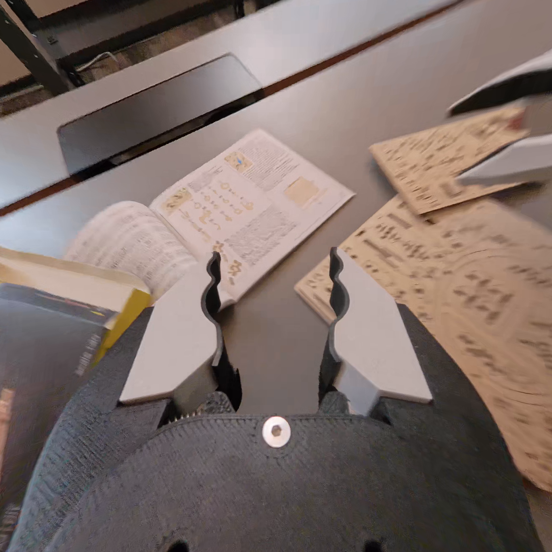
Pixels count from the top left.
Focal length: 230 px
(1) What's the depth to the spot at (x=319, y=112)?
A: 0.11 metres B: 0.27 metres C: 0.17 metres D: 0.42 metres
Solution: B
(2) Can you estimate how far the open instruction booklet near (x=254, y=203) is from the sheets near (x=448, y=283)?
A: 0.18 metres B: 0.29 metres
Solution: A
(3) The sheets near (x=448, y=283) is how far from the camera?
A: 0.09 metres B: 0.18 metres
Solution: B
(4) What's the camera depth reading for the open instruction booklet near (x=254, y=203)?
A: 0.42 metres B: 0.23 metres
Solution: B
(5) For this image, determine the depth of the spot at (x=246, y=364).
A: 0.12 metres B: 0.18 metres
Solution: B
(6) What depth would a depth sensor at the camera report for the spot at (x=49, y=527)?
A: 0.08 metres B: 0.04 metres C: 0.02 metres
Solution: B
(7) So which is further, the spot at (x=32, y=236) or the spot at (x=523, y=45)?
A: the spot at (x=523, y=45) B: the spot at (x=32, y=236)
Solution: A
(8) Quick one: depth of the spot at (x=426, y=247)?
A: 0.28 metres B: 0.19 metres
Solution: B
